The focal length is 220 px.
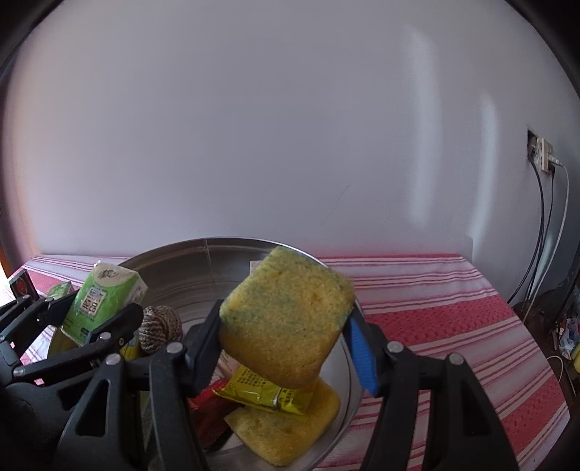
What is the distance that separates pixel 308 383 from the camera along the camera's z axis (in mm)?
87

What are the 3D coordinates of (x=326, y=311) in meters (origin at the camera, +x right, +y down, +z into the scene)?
(0.020, 0.030, 0.101)

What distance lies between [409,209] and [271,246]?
0.23 m

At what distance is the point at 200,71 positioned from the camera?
0.22 meters

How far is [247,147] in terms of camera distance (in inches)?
10.97

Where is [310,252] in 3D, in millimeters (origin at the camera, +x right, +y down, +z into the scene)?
(43, 8, 348)

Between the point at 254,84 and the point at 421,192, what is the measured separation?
0.29 metres

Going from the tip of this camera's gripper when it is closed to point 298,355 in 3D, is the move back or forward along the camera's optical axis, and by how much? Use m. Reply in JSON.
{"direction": "back", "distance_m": 0.042}

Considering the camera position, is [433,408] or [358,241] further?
[358,241]

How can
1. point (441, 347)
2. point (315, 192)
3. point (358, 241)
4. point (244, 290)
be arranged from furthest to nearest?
point (358, 241)
point (315, 192)
point (441, 347)
point (244, 290)

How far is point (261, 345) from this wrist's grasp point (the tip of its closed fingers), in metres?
0.04

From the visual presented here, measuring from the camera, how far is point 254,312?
0.10 metres

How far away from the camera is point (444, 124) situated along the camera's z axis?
9.27 inches

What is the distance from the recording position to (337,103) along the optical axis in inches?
9.58

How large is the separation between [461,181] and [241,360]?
40.3 cm

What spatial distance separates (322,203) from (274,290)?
0.748 ft

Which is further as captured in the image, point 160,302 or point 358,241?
point 358,241

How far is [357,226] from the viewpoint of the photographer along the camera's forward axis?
1.064 ft

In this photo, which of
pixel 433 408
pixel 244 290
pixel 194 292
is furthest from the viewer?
pixel 194 292

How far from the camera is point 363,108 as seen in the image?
0.24 metres

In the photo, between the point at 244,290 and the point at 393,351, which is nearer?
the point at 393,351

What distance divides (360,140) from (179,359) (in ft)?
1.01

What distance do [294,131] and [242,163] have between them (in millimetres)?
84

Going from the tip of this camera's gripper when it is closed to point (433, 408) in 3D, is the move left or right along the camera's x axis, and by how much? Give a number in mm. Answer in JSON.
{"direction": "right", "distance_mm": 53}

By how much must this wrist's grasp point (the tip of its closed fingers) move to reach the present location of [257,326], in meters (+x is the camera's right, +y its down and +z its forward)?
(-0.013, -0.001, -0.034)

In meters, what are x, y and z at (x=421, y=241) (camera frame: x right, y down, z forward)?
(0.237, -0.011, 0.329)

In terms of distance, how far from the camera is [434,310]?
8.60 inches
